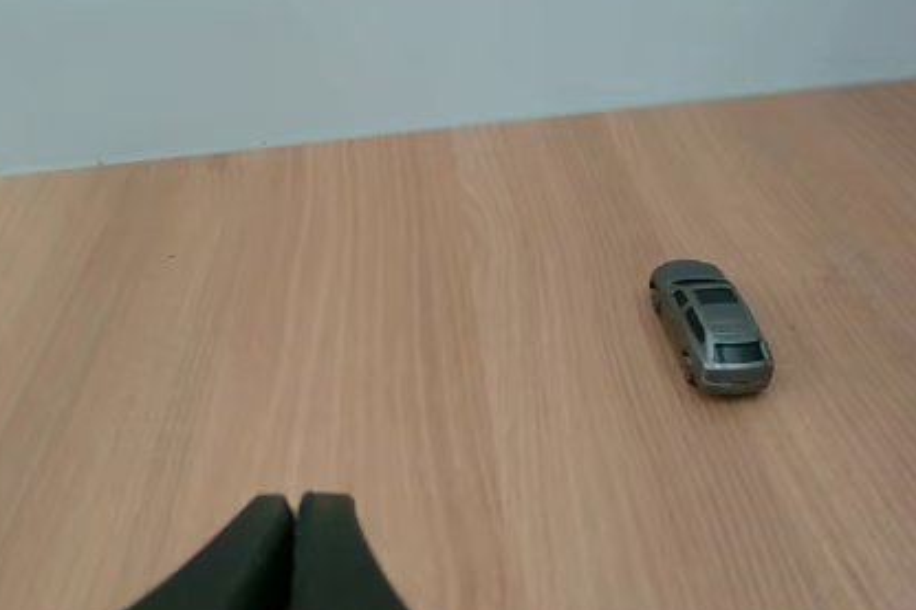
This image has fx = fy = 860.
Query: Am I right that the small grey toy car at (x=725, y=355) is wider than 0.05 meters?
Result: No.
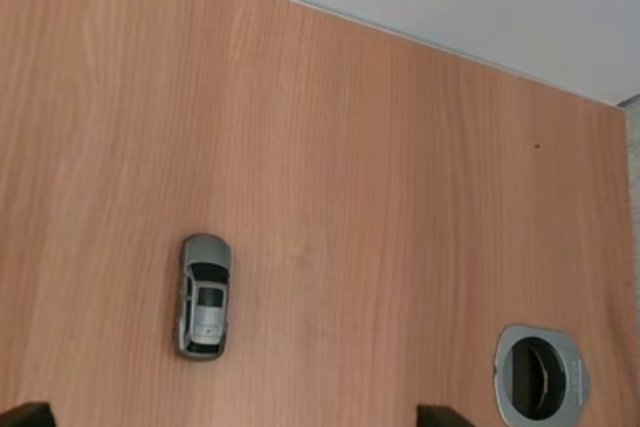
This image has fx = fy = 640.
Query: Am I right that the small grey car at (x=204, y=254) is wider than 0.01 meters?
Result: Yes.
